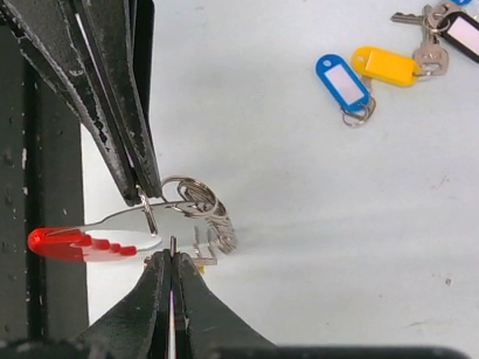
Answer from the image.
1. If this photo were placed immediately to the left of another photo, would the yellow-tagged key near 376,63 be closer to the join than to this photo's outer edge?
yes
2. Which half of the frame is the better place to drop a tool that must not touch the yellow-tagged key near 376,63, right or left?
left
